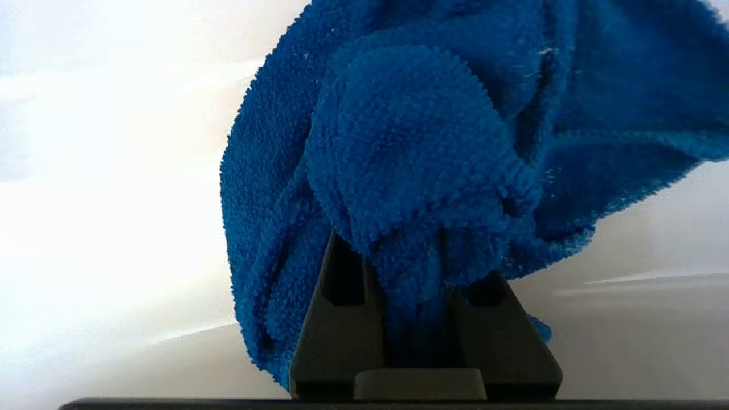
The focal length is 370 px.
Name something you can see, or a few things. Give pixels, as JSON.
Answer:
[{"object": "blue towel", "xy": [409, 142]}]

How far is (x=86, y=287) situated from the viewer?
0.675ft

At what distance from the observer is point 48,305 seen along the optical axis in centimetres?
20.6
